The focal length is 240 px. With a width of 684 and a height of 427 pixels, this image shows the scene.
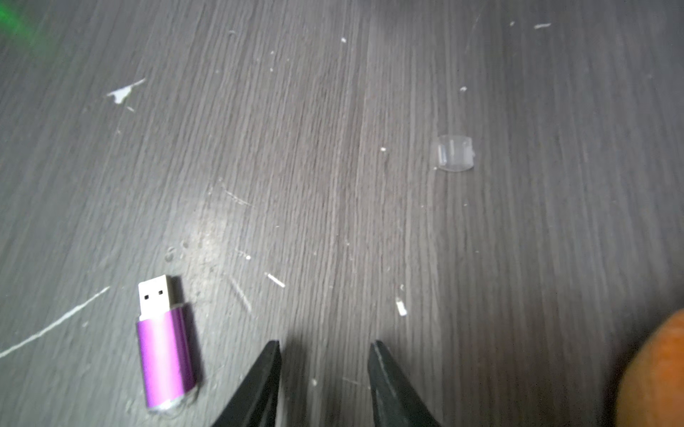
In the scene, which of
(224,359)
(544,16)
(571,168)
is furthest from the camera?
(544,16)

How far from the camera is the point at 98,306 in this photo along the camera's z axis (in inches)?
4.17

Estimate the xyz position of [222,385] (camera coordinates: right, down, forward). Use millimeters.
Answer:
(-44, 65, 98)

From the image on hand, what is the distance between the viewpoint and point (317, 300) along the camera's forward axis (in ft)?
0.348

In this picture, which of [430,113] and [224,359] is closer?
[224,359]

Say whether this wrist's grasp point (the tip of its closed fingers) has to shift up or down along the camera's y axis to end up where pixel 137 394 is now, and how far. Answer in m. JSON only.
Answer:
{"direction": "down", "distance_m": 0.018}

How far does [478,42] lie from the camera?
0.139 meters

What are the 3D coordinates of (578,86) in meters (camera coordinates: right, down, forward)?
(0.138, -0.067, 0.132)

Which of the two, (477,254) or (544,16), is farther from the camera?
(544,16)

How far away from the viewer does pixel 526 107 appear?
0.423 ft

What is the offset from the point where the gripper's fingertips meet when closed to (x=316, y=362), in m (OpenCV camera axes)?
(-0.006, 0.007, 0.005)

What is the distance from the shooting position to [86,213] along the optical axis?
4.56 inches

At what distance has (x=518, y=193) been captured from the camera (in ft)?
0.386

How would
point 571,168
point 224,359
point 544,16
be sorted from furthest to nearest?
point 544,16 > point 571,168 > point 224,359

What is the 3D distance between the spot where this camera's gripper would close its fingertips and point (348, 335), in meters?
0.011

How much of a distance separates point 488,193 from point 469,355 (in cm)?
7.0

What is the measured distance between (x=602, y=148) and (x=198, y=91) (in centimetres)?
21.5

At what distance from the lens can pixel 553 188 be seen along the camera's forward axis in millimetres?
118

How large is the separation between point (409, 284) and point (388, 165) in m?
0.055

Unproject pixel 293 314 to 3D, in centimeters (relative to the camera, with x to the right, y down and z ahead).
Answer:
(-1.6, 4.0, 10.5)

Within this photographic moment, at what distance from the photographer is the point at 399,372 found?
77mm

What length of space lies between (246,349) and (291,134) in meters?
0.096

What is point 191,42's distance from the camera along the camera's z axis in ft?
0.457

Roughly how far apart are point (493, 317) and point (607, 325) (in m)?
0.049

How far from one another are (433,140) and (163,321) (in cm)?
14.6

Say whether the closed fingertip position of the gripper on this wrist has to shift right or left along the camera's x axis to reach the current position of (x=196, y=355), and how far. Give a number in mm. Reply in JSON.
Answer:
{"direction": "left", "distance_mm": 57}

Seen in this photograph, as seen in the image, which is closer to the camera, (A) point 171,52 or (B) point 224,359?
(B) point 224,359
